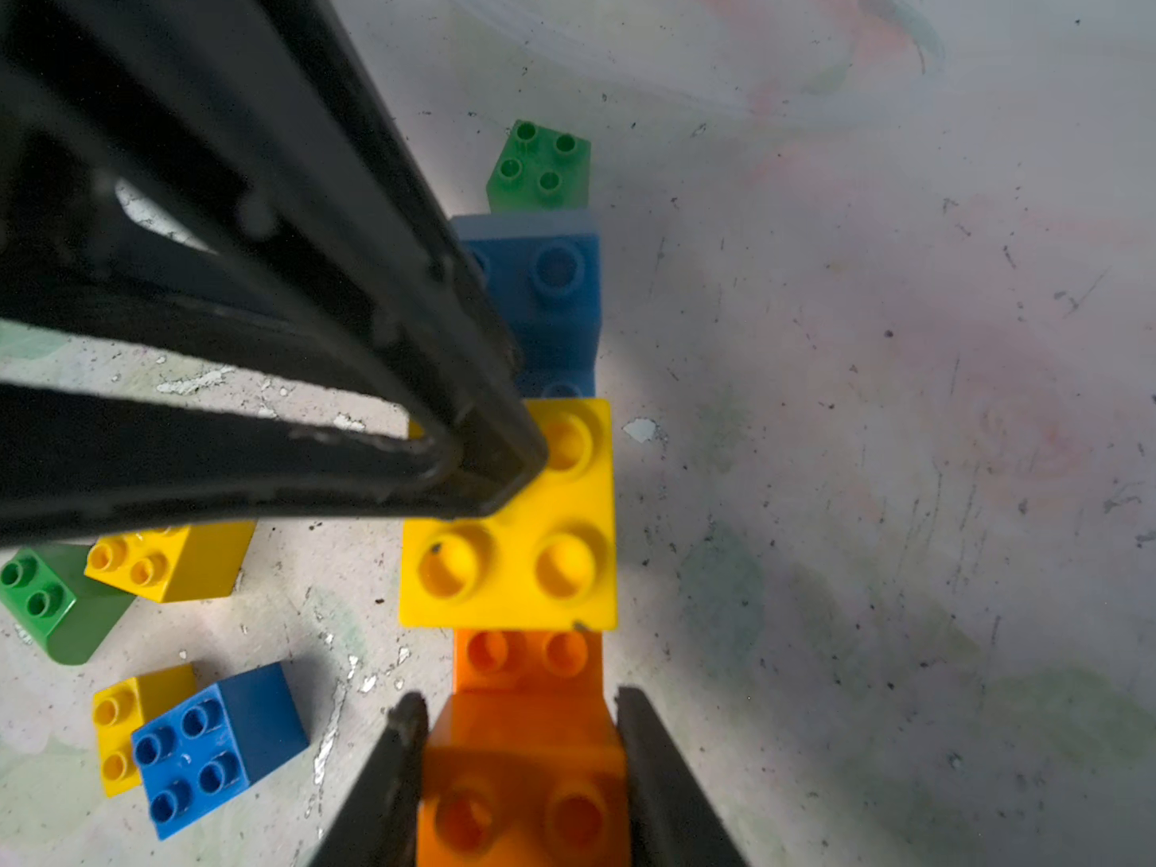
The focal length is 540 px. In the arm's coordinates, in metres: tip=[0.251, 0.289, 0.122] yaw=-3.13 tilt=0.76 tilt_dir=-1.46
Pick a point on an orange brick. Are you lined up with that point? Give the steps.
Orange brick: at (526, 769)
Going straight down, the gripper lands at: (513, 714)
Error right in the image ≈ 0.003 m
Error up in the image ≈ -0.003 m
Image right, in the arm's axes = (cos(yaw), sin(yaw)) = (cos(-3.13), sin(-3.13)) = (-1.000, -0.012)
Image up, in the arm's axes = (-sin(yaw), cos(yaw)) = (0.012, -1.000)
Move = error right × image right + error up × image up = 0.003 × (-1.000, -0.012) + (-0.003) × (0.012, -1.000) = (-0.003, 0.003) m
Target = tip + move = (0.251, 0.289) + (-0.003, 0.003) = (0.248, 0.292) m
Length of the move = √((-0.003)² + 0.003²) = 0.004 m
Lined up (within 0.02 m)? 0.004 < 0.02, so yes
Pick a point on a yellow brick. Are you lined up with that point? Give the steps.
Yellow brick: at (180, 563)
Going straight down, the gripper lands at: (513, 714)
Error right in the image ≈ -0.123 m
Error up in the image ≈ 0.026 m
Image right, in the arm's axes = (cos(yaw), sin(yaw)) = (cos(-3.13), sin(-3.13)) = (-1.000, -0.012)
Image up, in the arm's axes = (-sin(yaw), cos(yaw)) = (0.012, -1.000)
Move = error right × image right + error up × image up = -0.123 × (-1.000, -0.012) + 0.026 × (0.012, -1.000) = (0.123, -0.025) m
Target = tip + move = (0.251, 0.289) + (0.123, -0.025) = (0.374, 0.264) m
Length of the move = √(0.123² + (-0.025)²) = 0.126 m
Lined up (within 0.02 m)? 0.126 ≥ 0.02, so no
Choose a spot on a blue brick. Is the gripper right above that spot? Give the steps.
Blue brick: at (228, 736)
Going straight down, the gripper lands at: (513, 714)
Error right in the image ≈ -0.097 m
Error up in the image ≈ -0.023 m
Image right, in the arm's axes = (cos(yaw), sin(yaw)) = (cos(-3.13), sin(-3.13)) = (-1.000, -0.012)
Image up, in the arm's axes = (-sin(yaw), cos(yaw)) = (0.012, -1.000)
Move = error right × image right + error up × image up = -0.097 × (-1.000, -0.012) + (-0.023) × (0.012, -1.000) = (0.097, 0.024) m
Target = tip + move = (0.251, 0.289) + (0.097, 0.024) = (0.348, 0.313) m
Length of the move = √(0.097² + 0.024²) = 0.100 m
Lined up (within 0.02 m)? 0.100 ≥ 0.02, so no
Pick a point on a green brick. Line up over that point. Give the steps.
Green brick: at (541, 169)
Going straight down, the gripper lands at: (513, 714)
Error right in the image ≈ 0.004 m
Error up in the image ≈ 0.166 m
Image right, in the arm's axes = (cos(yaw), sin(yaw)) = (cos(-3.13), sin(-3.13)) = (-1.000, -0.012)
Image up, in the arm's axes = (-sin(yaw), cos(yaw)) = (0.012, -1.000)
Move = error right × image right + error up × image up = 0.004 × (-1.000, -0.012) + 0.166 × (0.012, -1.000) = (-0.002, -0.166) m
Target = tip + move = (0.251, 0.289) + (-0.002, -0.166) = (0.249, 0.123) m
Length of the move = √((-0.002)² + (-0.166)²) = 0.166 m
Lined up before moving (within 0.02 m)? 0.166 ≥ 0.02, so no
